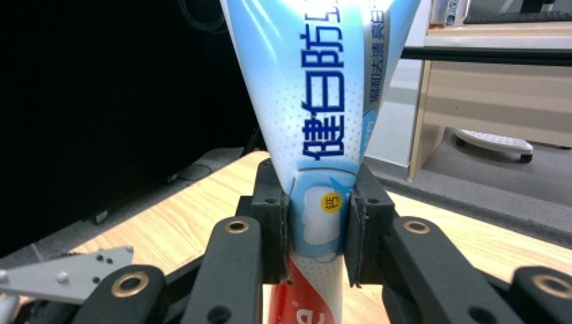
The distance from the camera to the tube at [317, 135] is 7.6 cm.
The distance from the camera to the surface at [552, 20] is 119.2 cm.
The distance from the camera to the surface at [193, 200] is 49.2 cm.
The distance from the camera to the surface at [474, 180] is 146.8 cm.
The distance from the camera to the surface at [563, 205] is 125.7 cm.
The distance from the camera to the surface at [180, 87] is 143.6 cm.
